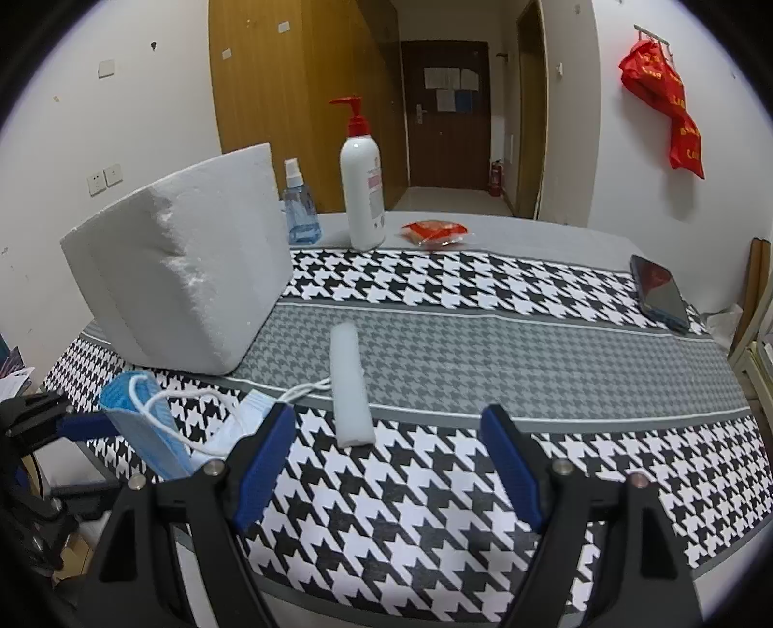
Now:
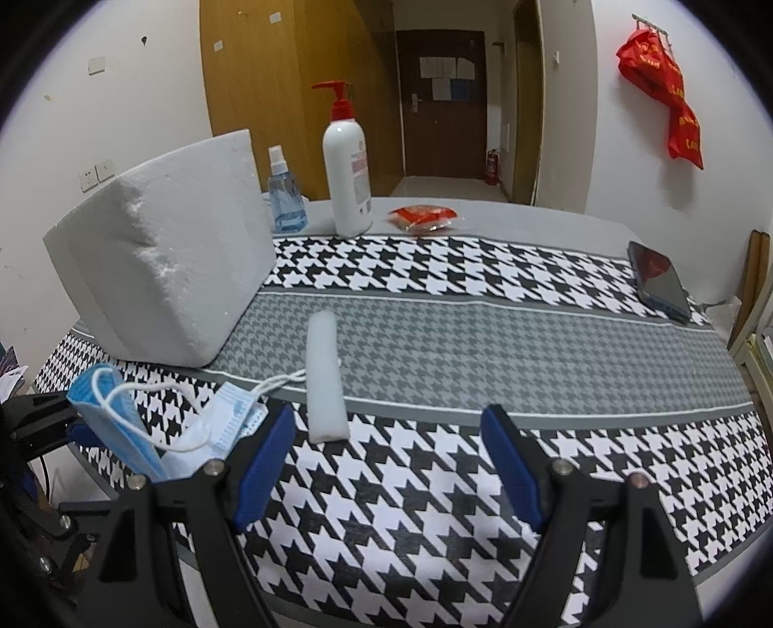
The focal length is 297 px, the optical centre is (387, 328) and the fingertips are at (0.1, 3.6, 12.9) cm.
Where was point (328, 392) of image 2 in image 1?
[354, 400]
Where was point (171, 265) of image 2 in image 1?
[199, 275]
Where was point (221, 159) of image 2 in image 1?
[244, 172]
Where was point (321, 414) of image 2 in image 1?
[347, 421]
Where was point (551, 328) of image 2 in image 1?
[558, 340]
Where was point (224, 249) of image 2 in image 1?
[248, 261]
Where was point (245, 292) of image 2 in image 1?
[265, 302]
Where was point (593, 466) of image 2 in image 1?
[598, 467]
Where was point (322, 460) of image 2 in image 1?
[349, 463]
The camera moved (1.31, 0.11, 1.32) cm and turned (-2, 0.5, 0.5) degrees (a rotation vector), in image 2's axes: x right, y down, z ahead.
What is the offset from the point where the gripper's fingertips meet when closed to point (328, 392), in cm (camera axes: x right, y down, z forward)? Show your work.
Same point in image 1: (354, 400)
Lens distortion: too large to triangulate
Depth by eye ~ 17.6 cm
Right of the camera = (x - centre x) * depth / focal length = (328 - 387) * 17.6 / 297 = -3.5 cm
Down from the camera = (y - centre y) * depth / focal length = (392 - 328) * 17.6 / 297 = 3.8 cm
Offset = (right, down, depth) - fingertips = (-3.5, 3.8, 17.6) - (0.1, 3.6, 12.9) = (-3.6, 0.2, 4.7) cm
Between the fingers? no
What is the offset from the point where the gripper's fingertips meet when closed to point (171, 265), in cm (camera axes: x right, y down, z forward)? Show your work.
Same point in image 1: (199, 275)
Lens distortion: too large to triangulate
Depth by eye ~ 15.1 cm
Right of the camera ~ -14.0 cm
Down from the camera ~ -4.1 cm
Offset = (right, down, depth) - fingertips = (-14.0, -4.1, 15.1) - (0.1, 3.6, 12.9) = (-14.1, -7.7, 2.2) cm
Between the fingers? no
